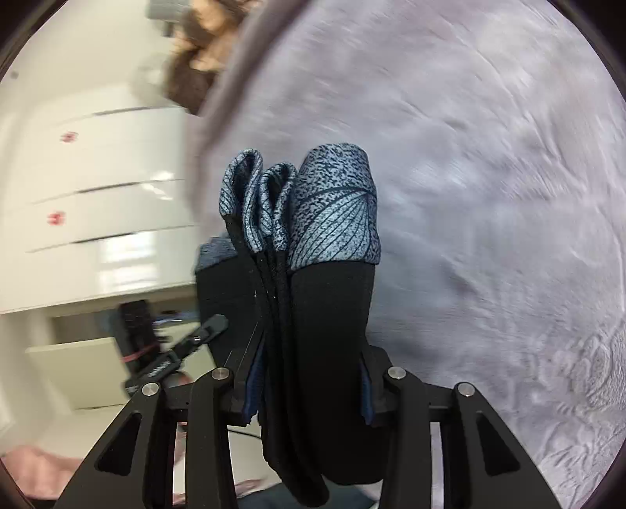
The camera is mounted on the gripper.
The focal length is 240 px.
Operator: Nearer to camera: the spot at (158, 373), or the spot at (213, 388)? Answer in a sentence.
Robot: Of the spot at (213, 388) and the spot at (158, 373), the one nearer the lens is the spot at (213, 388).
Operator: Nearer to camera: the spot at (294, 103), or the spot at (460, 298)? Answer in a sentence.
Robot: Of the spot at (460, 298) and the spot at (294, 103), the one nearer the lens is the spot at (460, 298).
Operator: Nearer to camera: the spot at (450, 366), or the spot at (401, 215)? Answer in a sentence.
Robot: Of the spot at (401, 215) and the spot at (450, 366), the one nearer the lens is the spot at (450, 366).
